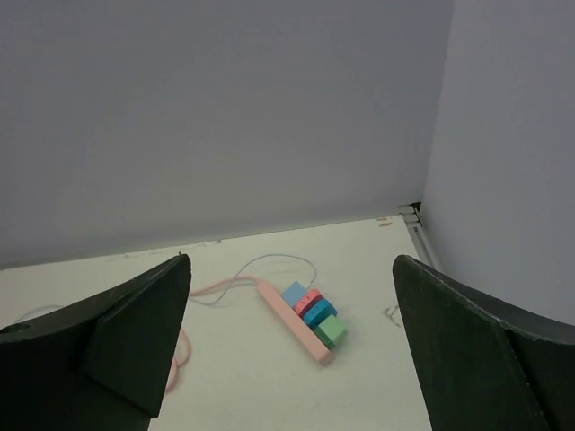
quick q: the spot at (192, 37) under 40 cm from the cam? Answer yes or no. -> no
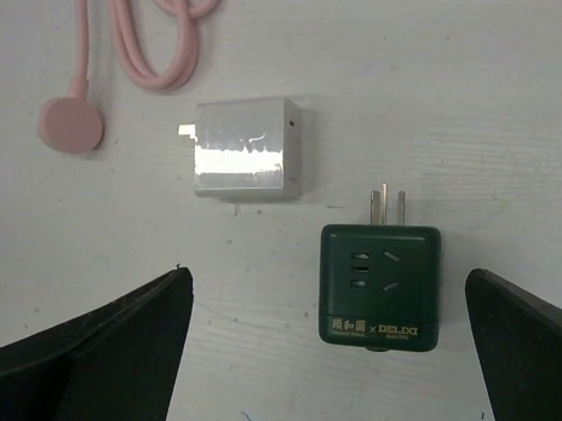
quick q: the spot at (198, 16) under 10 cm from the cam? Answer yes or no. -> no
